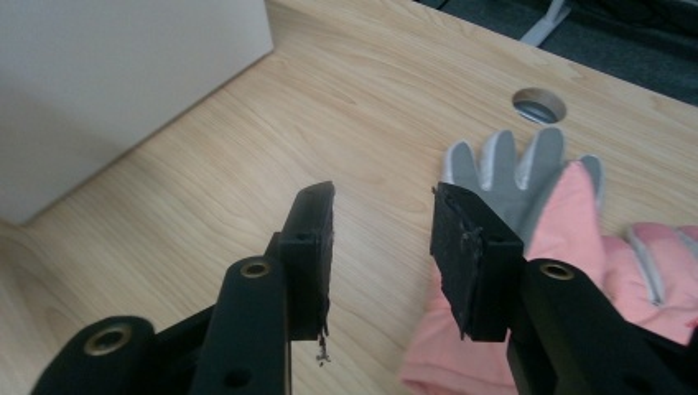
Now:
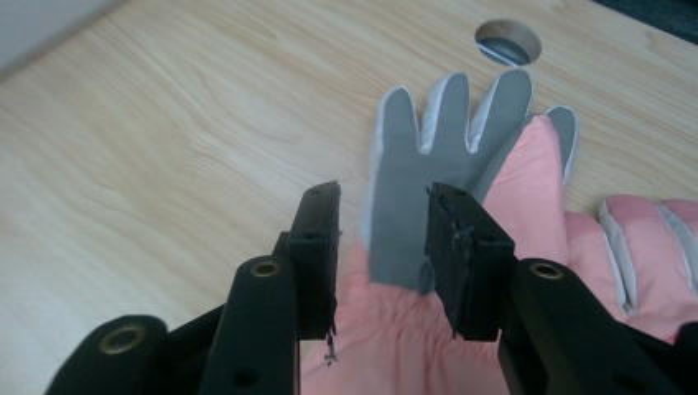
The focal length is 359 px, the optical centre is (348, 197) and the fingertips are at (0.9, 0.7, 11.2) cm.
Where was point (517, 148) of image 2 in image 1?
[559, 185]
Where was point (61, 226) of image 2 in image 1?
[207, 244]
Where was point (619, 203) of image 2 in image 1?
[643, 228]
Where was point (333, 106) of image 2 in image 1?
[406, 155]
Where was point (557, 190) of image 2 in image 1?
[593, 215]
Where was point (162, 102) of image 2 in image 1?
[272, 152]
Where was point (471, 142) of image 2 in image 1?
[521, 181]
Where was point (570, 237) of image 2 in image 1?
[606, 252]
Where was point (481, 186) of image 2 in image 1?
[533, 213]
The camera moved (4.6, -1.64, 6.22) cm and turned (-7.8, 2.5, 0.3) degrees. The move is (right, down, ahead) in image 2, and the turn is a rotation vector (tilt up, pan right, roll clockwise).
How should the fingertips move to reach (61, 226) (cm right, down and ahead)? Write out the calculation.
In image 1: (207, 244)
Lens distortion: small
Without the rotation = (207, 244) rotated by (7.8, -2.5, -0.3) degrees = (190, 196)
Parallax in x = 190 - 61 = 129 px
Pixels from centre = 190 - 348 = -158 px
Depth = (focal length × move right - pixels from centre × move ahead) / parallax = (359 × 4.6 - (-158) × 6.22) / 129 = (1651.4 - (-982.76)) / 129 = 2634.16 / 129 = 20.4 cm
Right of the camera ≈ -16.5 cm
Down from the camera ≈ 1.7 cm
From the fingertips = (right, down, depth) - fingertips = (-16.5, 1.7, 20.4) - (0.9, 0.7, 11.2) = (-17.4, 1.0, 9.2) cm
If I closed now, would that point be between the fingertips? no
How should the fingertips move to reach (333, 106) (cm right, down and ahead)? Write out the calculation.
In image 1: (406, 155)
Lens distortion: small
Without the rotation = (406, 155) rotated by (7.8, -2.5, -0.3) degrees = (391, 104)
Parallax in x = 391 - 333 = 58 px
Pixels from centre = 391 - 348 = 43 px
Depth = (focal length × move right - pixels from centre × move ahead) / parallax = (359 × 4.6 - 43 × 6.22) / 58 = (1651.4 - 267.46) / 58 = 1383.94 / 58 = 23.9 cm
Right of the camera = (x - centre x) × depth / focal length = (333 - 348) × 23.9 / 359 = -1.0 cm
Down from the camera = (y - centre y) × depth / focal length = (106 - 197) × 23.9 / 359 = -6.1 cm
From the fingertips = (right, down, depth) - fingertips = (-1.0, -6.1, 23.9) - (0.9, 0.7, 11.2) = (-1.9, -6.8, 12.7) cm
If I closed now, would that point be between the fingertips? no
